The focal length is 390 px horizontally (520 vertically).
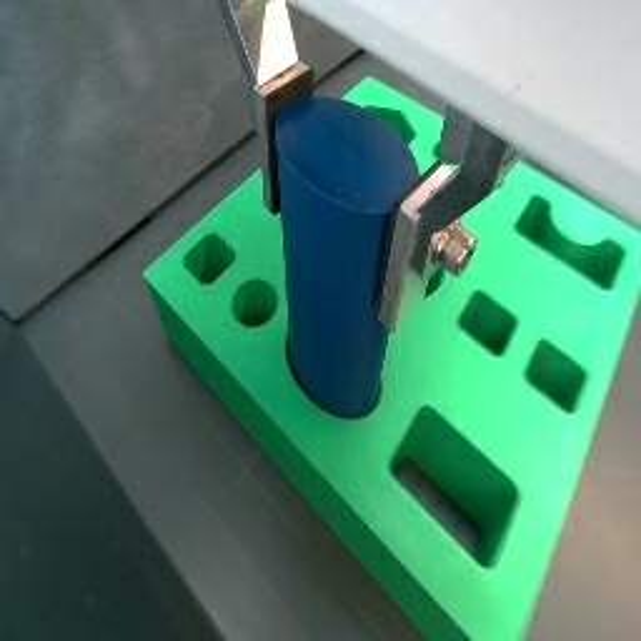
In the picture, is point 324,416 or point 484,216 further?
point 484,216

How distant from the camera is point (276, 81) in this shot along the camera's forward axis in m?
0.137

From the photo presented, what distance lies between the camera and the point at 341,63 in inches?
17.25

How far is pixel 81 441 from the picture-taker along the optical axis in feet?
0.735

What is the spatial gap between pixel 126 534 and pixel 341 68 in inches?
15.82

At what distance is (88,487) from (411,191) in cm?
18.7

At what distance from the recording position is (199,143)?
1.130ft

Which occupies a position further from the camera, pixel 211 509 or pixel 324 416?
pixel 211 509

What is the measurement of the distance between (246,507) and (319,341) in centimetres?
10.1

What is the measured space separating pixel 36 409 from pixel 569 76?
249 millimetres

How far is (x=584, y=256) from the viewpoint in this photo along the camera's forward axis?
0.253 m

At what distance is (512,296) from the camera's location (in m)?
0.226

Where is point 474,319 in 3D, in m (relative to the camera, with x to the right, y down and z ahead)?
(0.100, -0.002, 0.242)

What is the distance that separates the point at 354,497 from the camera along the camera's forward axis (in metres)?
0.174

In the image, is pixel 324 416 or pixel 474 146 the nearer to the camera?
pixel 474 146

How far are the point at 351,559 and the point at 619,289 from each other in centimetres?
19.6

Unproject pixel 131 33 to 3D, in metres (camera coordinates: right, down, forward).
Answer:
(-0.145, -0.173, 0.310)

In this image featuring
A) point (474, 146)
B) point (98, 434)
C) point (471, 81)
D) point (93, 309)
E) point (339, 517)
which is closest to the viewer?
point (471, 81)

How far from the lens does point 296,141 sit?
0.129 metres

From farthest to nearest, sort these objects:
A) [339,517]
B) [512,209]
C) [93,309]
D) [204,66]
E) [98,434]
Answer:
[204,66]
[93,309]
[512,209]
[98,434]
[339,517]

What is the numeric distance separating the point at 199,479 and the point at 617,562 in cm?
23.1

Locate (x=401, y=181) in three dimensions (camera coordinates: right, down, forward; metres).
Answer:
(0.028, -0.034, 0.124)

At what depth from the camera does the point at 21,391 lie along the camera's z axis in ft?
0.688
